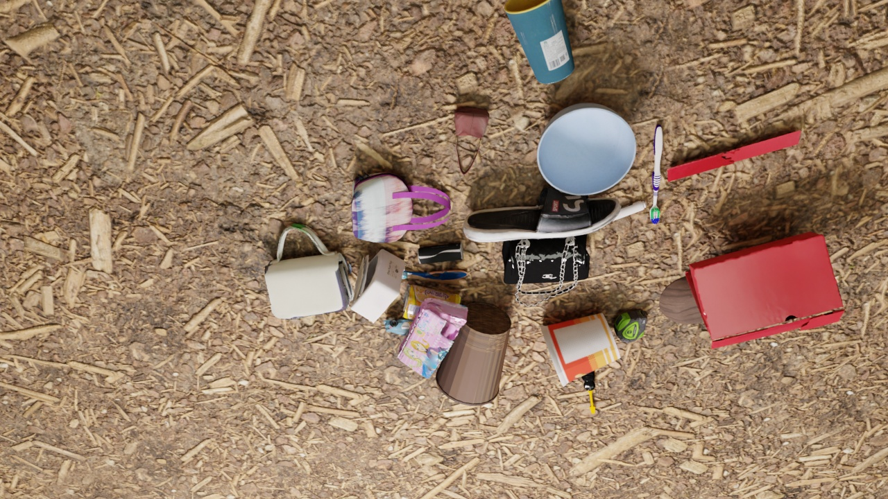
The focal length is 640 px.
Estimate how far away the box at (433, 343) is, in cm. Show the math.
Edges: (457, 303), (416, 373)
Real span ≈ 15.2 cm
Apparent span = √((457 - 416)² + (373 - 303)²) = 81 px
Distance from the camera = focal length × real span / apparent span = 640 × 15.2 / 81 = 120.1 cm
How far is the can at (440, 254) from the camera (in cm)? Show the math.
Edges: (418, 255), (462, 250)
Real span ≈ 8.2 cm
Apparent span = √((462 - 418)² + (255 - 250)²) = 44 px
Distance from the camera = focal length × real span / apparent span = 640 × 8.2 / 44 = 119.3 cm
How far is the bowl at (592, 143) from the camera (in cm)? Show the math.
Edges: (537, 149), (636, 149)
Real span ≈ 15.6 cm
Apparent span = 636 - 537 = 99 px
Distance from the camera = focal length × real span / apparent span = 640 × 15.6 / 99 = 100.8 cm
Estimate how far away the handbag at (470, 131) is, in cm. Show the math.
Edges: (466, 106), (466, 173)
Real span ≈ 11.0 cm
Apparent span = 173 - 106 = 67 px
Distance from the camera = focal length × real span / apparent span = 640 × 11.0 / 67 = 105.1 cm
